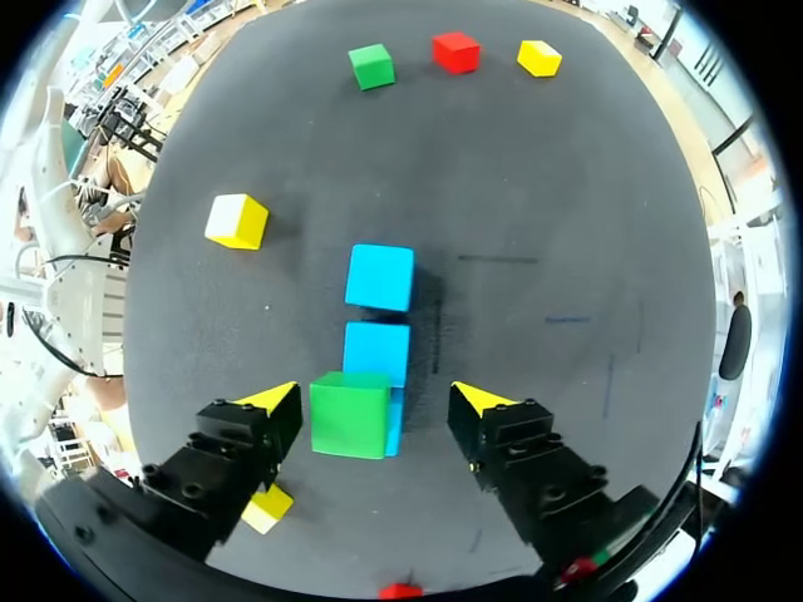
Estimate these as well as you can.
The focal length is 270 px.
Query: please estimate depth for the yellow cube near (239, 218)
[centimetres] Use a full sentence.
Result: The yellow cube near (239, 218) sits 14.4 cm from the camera.
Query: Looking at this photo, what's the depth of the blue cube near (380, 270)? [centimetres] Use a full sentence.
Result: In this image, the depth of the blue cube near (380, 270) is roughly 12.7 cm.
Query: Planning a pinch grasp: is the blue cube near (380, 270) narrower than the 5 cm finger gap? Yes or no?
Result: yes
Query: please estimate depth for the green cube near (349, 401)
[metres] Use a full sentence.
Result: From where the picture was taken, the green cube near (349, 401) is about 0.092 m away.
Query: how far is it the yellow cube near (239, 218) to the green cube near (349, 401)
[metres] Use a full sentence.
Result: Measured point to point, the yellow cube near (239, 218) and the green cube near (349, 401) are 0.127 m apart.
